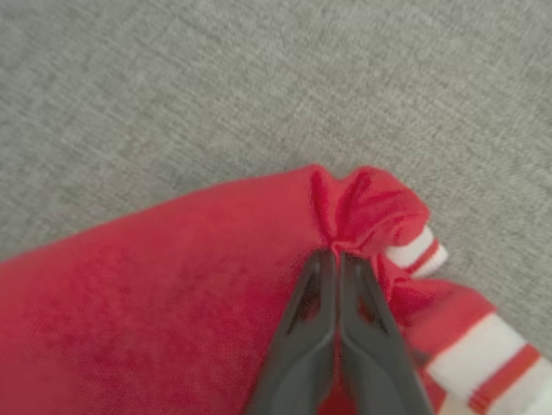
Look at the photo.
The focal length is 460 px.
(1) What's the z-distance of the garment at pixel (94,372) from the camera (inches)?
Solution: About 3.8 in
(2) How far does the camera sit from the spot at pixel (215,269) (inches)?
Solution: About 3.9 in
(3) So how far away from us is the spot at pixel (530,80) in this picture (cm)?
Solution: About 11.1 cm
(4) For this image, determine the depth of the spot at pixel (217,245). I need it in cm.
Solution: About 9.9 cm
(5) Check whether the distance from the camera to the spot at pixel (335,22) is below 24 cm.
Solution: Yes
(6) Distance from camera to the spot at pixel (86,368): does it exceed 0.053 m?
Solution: Yes
